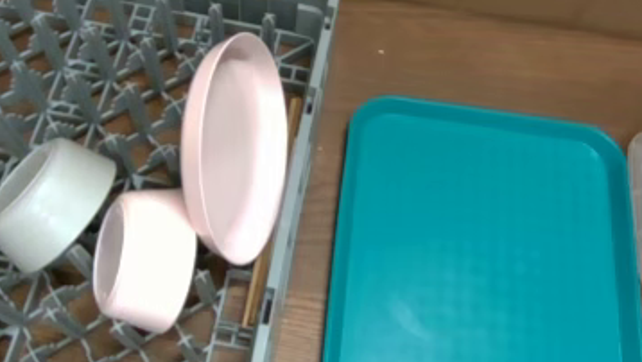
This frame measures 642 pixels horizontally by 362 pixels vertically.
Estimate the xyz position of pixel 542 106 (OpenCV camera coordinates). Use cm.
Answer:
(25.1, -8.4, 67.3)

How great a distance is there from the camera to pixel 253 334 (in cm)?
50.6

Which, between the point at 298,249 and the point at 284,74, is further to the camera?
the point at 284,74

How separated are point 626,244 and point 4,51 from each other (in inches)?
25.89

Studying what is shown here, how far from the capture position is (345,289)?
21.68 inches

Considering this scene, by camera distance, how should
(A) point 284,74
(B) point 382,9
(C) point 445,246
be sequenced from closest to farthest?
(C) point 445,246 → (A) point 284,74 → (B) point 382,9

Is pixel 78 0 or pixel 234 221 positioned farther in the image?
pixel 78 0

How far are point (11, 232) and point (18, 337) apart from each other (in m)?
0.116

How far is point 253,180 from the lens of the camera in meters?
0.520

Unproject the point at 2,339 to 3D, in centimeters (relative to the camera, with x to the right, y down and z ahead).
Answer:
(-28.0, 13.9, 49.6)

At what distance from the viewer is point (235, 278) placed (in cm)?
53.6

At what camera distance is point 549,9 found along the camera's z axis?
707 mm

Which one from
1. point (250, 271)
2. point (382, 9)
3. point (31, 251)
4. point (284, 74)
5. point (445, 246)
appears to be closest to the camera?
point (31, 251)

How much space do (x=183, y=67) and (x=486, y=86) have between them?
33.8 cm

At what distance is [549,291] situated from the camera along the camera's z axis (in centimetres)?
57.2

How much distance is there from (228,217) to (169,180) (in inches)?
5.00

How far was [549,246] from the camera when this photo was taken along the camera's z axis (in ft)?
1.948

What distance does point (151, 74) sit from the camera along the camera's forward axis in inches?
22.88

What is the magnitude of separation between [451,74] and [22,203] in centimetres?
46.8

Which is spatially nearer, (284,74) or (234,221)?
(234,221)

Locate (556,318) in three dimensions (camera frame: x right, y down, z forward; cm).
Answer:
(22.9, 13.4, 56.0)

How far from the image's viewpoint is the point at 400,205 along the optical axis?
0.597 m

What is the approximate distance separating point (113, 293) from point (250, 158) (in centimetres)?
16.9
